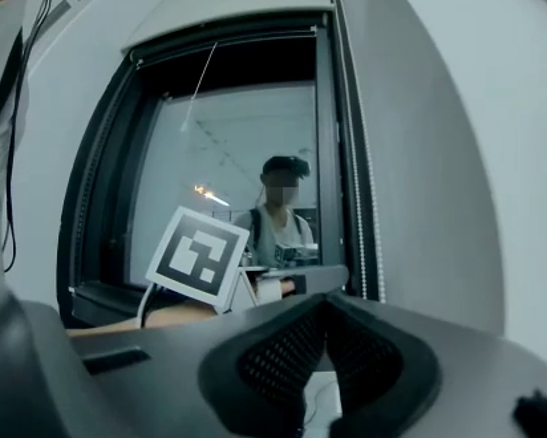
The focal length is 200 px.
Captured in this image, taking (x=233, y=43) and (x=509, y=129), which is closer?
(x=509, y=129)

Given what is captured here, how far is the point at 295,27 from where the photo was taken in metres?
0.416

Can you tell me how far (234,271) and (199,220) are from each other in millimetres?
48

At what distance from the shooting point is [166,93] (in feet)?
2.209

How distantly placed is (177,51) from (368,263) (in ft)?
2.577

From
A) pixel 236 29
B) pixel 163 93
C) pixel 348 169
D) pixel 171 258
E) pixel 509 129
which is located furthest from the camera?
pixel 163 93

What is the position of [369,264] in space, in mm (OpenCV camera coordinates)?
(136, 70, 267)

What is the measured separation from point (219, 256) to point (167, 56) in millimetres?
728

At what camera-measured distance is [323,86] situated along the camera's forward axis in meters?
0.366

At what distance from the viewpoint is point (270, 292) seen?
0.175 meters

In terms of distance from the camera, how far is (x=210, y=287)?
0.142 meters

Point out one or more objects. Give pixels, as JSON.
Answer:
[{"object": "window", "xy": [233, 159]}]

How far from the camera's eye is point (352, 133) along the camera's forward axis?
0.300 meters

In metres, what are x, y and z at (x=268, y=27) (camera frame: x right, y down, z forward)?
(-0.047, -0.532, 0.429)

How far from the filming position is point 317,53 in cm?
38.6

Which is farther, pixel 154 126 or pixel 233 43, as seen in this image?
pixel 154 126

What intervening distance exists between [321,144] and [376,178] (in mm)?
135

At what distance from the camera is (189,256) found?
148 mm
